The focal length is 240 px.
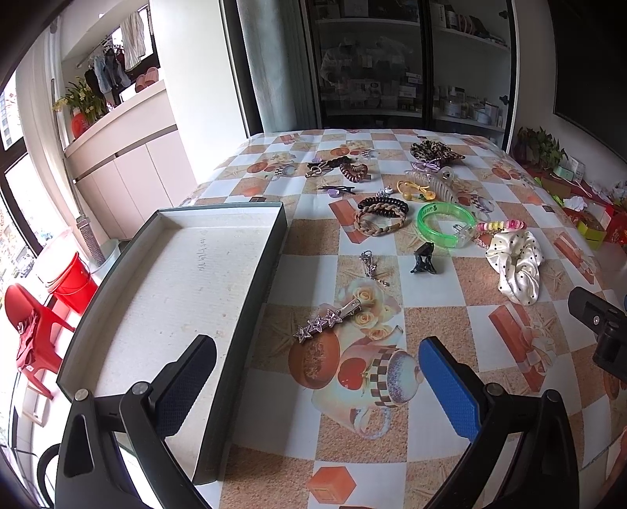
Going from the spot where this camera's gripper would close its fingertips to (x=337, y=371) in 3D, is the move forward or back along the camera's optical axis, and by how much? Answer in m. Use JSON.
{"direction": "forward", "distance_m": 0.046}

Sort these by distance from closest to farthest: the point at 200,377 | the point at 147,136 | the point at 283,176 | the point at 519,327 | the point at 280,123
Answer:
the point at 200,377 < the point at 519,327 < the point at 283,176 < the point at 280,123 < the point at 147,136

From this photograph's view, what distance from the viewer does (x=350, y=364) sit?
0.18 metres

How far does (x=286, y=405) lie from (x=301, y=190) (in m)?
0.31

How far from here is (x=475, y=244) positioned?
0.25 meters

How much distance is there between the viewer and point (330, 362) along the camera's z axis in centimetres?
18.2

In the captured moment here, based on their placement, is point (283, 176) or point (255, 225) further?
point (283, 176)

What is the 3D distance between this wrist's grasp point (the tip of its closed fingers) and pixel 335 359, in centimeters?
6.7

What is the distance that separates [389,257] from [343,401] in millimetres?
156

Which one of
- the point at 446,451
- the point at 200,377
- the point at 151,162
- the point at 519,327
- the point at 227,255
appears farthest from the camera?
the point at 151,162

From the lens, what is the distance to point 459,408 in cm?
6.4

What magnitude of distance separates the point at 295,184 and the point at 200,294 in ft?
0.80

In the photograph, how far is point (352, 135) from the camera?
0.56 meters

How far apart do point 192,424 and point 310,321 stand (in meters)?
0.14

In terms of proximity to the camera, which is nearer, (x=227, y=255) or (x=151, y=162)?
(x=227, y=255)

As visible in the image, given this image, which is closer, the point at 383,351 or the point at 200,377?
the point at 200,377

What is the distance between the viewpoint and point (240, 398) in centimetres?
16.6

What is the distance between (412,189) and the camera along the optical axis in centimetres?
34.2

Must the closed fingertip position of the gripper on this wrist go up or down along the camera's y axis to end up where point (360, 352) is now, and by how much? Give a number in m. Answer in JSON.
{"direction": "down", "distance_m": 0.033}

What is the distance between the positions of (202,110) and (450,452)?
3.096 feet

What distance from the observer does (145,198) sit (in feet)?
3.40

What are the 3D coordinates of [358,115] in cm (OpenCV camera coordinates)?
(18.5, -67.7, 90.7)

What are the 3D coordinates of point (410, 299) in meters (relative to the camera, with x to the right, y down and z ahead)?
(0.087, 0.029, 0.213)

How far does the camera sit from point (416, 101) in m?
0.83

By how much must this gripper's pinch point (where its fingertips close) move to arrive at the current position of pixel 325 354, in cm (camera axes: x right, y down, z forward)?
(0.7, 3.6, 5.7)

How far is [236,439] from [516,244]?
1.039 ft

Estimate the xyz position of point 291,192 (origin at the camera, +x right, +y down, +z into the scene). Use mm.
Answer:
(-40, -120, 370)
